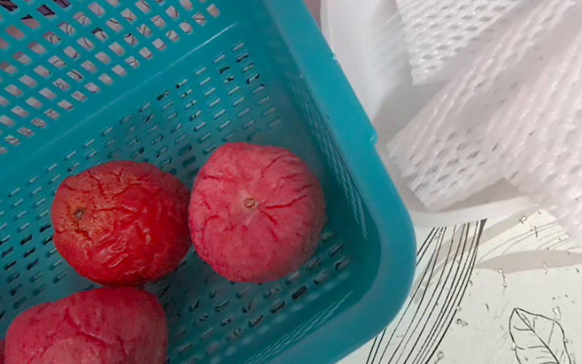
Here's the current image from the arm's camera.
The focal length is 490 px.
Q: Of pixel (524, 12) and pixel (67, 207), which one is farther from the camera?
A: Pixel (67, 207)
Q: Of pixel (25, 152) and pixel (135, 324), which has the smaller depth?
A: Pixel (135, 324)
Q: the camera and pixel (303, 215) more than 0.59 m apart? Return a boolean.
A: False
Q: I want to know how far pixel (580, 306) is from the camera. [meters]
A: 0.238 m
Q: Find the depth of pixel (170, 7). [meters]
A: 0.341 m
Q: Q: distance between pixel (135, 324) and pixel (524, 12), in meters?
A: 0.258 m
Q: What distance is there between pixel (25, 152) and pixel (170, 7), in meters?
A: 0.141 m
